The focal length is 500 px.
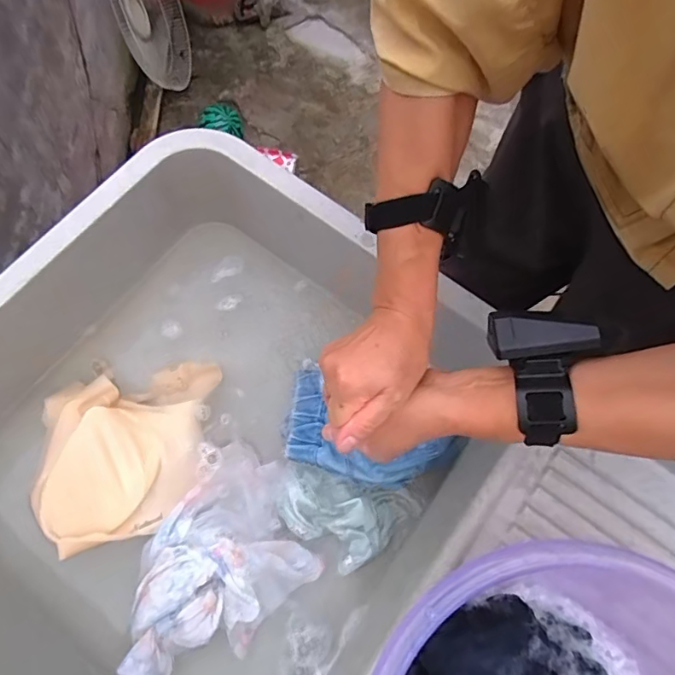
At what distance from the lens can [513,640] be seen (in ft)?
1.271

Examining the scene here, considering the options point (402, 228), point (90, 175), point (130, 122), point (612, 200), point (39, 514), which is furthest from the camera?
point (130, 122)

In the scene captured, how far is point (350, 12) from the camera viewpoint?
72.45 inches

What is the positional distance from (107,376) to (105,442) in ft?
0.329

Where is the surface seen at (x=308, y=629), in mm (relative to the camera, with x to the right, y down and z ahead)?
(-31, 302, 529)

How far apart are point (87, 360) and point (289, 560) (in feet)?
1.142

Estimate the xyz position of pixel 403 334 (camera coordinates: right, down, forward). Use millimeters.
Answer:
(48, -2, 375)

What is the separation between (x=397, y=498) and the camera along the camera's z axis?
593 millimetres

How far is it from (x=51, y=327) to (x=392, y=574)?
0.491 meters

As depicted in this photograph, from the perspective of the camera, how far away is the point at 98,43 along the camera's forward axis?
1.273 metres

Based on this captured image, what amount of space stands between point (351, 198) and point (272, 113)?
0.425 m

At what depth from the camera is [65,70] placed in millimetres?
1090

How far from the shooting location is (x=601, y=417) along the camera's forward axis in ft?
1.093

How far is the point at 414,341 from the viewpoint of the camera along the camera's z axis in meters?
0.375

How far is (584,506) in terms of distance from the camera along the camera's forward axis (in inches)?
19.61

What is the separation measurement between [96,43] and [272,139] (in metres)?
0.555

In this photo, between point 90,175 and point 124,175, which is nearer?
point 124,175

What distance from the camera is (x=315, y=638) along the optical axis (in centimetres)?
52.6

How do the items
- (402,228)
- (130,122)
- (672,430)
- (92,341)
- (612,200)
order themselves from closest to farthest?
(672,430) < (402,228) < (612,200) < (92,341) < (130,122)

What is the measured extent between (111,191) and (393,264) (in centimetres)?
34.3

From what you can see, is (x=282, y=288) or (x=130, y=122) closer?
(x=282, y=288)

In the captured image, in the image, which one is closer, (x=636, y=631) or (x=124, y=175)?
(x=636, y=631)

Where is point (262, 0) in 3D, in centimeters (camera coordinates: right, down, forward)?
(-26.7, -118.9, 172.4)
